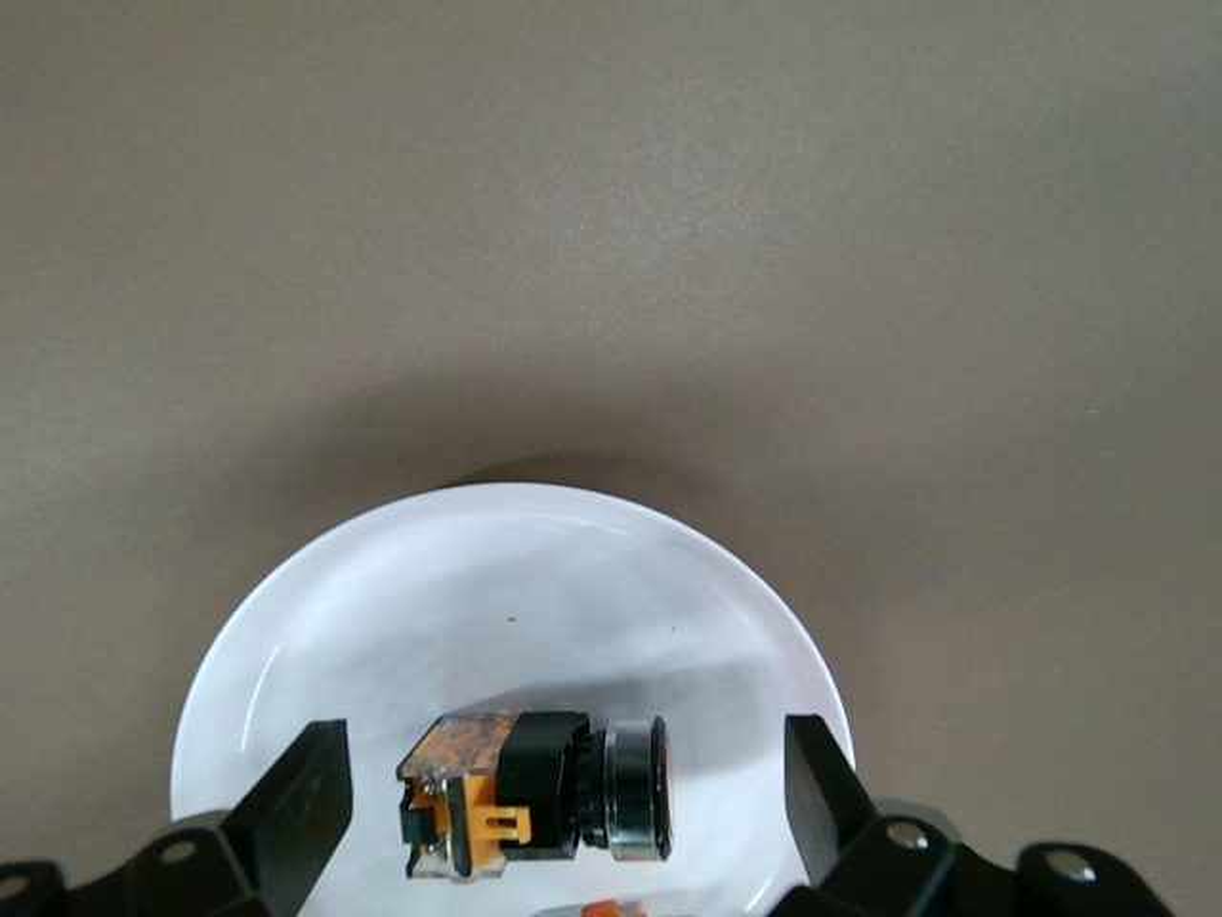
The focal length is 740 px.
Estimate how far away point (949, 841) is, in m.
0.103
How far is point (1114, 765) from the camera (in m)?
0.226
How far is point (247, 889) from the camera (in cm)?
9.0
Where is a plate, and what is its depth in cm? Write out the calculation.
Pixel: (485, 597)
Edges: (188, 700), (839, 700)
Apparent span = 839 − 188 = 651 px
Actual span ≈ 17.5 cm
Depth = focal length × actual span / apparent span = 740 × 17.5 / 651 = 19.9 cm
